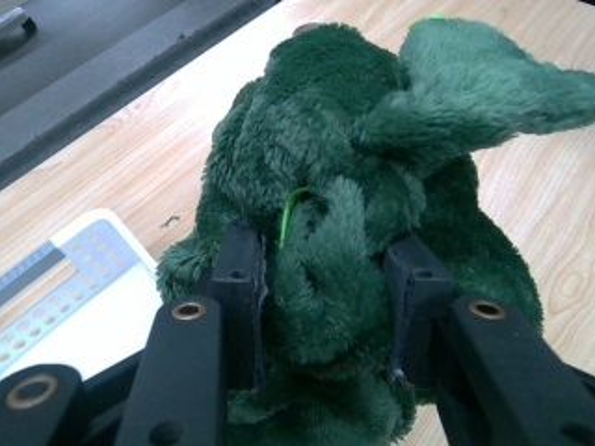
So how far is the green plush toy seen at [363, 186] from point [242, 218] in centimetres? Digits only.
2.9
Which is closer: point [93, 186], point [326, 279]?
point [326, 279]
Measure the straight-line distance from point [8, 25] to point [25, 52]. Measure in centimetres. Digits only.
10.6
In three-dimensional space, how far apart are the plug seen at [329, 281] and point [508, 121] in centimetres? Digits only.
Not in the image.
